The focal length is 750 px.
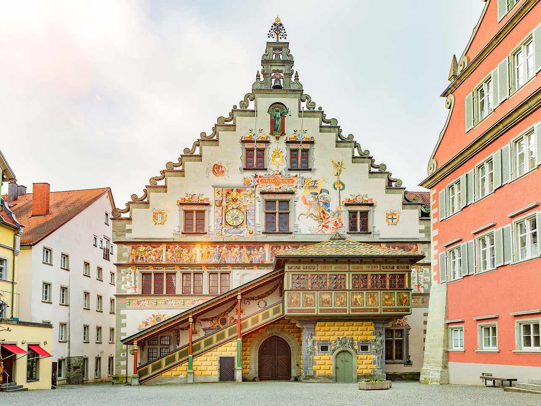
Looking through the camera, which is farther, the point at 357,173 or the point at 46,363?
the point at 357,173

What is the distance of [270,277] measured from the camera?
3522cm

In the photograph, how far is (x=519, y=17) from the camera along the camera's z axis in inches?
883

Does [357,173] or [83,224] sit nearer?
[357,173]

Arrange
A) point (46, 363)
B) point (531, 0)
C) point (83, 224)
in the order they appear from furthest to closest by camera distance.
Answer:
point (83, 224) → point (46, 363) → point (531, 0)

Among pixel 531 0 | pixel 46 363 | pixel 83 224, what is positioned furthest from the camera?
pixel 83 224

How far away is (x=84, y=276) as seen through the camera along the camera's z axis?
46.3 meters

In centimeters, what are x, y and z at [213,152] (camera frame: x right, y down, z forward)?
(-291, -256, 3842)

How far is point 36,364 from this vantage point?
1216 inches

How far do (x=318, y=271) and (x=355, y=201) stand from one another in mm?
6132

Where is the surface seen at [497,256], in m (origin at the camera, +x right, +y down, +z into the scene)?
(7.09, 1.67, 23.46)

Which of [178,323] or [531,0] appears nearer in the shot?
[531,0]

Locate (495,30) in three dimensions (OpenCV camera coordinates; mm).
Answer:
(7265, -5571, 24323)

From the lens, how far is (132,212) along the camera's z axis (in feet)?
124

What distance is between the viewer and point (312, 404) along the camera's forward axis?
1812 centimetres

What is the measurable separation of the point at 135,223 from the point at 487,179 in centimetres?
1905

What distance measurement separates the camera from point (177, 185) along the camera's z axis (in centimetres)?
3804

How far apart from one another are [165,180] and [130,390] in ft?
41.5

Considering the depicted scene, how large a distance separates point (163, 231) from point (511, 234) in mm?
19648

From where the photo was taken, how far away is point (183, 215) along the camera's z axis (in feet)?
124

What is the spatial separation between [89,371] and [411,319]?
20.2 meters

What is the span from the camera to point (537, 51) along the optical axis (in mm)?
20933

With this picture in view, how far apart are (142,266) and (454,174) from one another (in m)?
16.7
